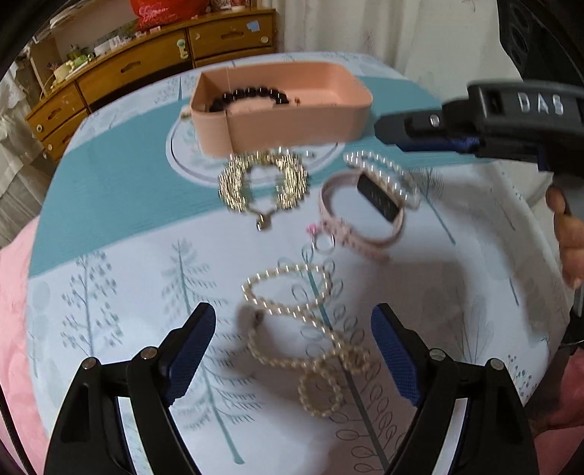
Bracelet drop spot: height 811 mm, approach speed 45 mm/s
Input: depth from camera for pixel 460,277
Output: 0.151 m
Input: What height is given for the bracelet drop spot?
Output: The height given for the bracelet drop spot is 811 mm.
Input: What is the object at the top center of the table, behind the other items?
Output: It is an open box with some dark beads hanging over its front edge.
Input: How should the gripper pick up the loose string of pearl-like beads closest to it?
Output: Pinch a few strands gently and lift slowly so the string doesn't snag or break.
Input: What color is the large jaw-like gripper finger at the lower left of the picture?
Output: It is black.
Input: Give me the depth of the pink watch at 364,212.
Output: 0.176 m
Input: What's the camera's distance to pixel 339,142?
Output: 0.215 m
